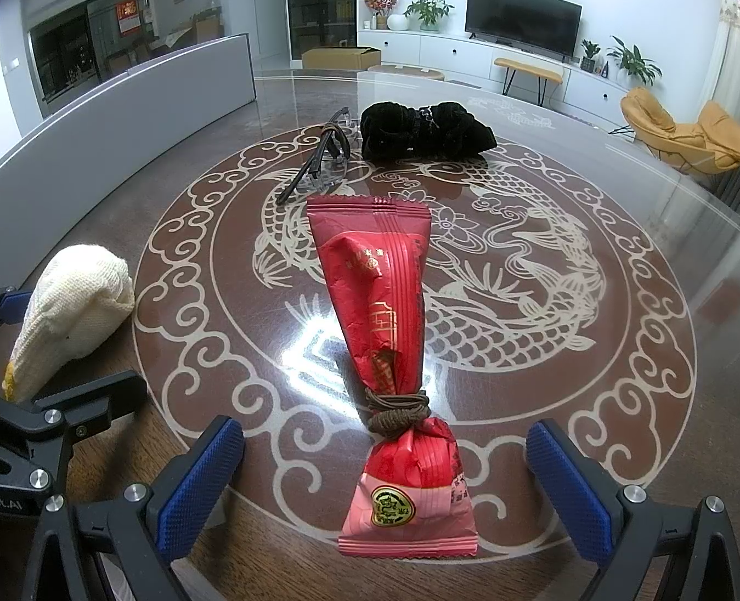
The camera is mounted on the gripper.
Which is more close to camera, the point at 456,77 or the point at 196,63? -> The point at 196,63 is nearer the lens.
Who's farther from the camera here, the point at 221,408 or the point at 147,221? -> Looks like the point at 147,221.
How far is the point at 427,466 from where the picture was taken in inches? -> It's 3.2 in away.
